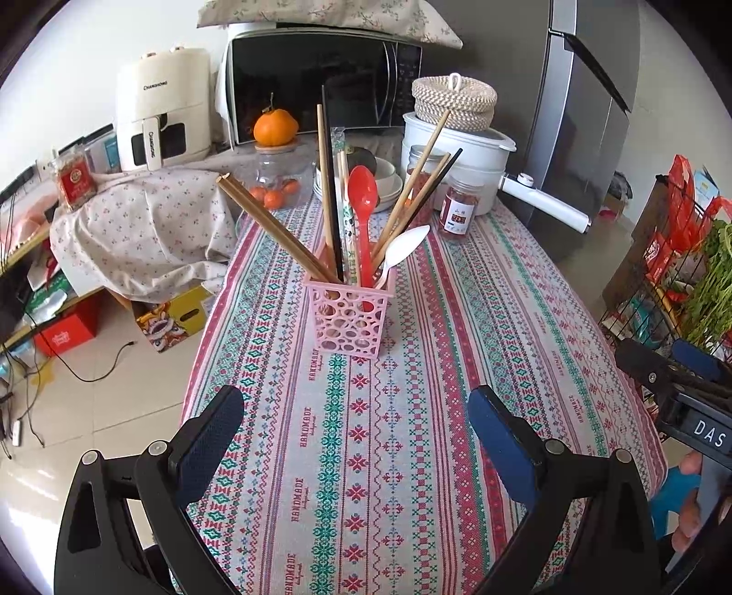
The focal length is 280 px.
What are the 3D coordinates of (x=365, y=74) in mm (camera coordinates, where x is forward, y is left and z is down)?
(481, -18, -541)

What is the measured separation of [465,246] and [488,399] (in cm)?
42.8

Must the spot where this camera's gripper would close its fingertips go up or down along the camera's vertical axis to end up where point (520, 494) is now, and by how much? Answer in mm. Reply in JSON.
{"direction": "down", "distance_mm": 22}

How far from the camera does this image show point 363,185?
23.4 centimetres

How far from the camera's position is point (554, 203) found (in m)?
0.435

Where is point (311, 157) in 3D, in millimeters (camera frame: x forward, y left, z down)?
(526, 98, -319)

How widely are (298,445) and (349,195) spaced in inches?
9.16

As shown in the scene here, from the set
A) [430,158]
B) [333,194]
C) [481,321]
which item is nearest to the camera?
[333,194]

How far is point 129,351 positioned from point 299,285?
2.155 feet

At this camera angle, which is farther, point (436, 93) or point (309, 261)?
point (436, 93)

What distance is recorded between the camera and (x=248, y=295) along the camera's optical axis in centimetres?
35.8

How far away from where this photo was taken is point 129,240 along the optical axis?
45.7cm

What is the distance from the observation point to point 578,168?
595 mm

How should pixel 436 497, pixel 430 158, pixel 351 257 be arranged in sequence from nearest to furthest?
pixel 436 497 < pixel 351 257 < pixel 430 158

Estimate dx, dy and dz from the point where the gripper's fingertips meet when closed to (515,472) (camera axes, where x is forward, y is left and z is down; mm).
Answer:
(-63, -50, 17)

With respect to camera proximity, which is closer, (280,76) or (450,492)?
(450,492)

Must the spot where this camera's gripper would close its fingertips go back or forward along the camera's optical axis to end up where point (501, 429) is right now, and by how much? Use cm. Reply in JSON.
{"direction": "back", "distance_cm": 5.0}

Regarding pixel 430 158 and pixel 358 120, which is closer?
pixel 430 158

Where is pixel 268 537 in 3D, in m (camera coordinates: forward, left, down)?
(0.167, 0.073, 0.188)

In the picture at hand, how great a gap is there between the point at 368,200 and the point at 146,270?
58.2 cm

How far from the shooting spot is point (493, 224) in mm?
540

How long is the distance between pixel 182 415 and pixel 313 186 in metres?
0.482

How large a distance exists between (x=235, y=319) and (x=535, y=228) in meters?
0.802

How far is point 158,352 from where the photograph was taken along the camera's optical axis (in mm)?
623

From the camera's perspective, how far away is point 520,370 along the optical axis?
296 millimetres

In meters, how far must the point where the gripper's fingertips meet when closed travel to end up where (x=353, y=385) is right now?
0.157

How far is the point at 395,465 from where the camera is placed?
0.223 metres
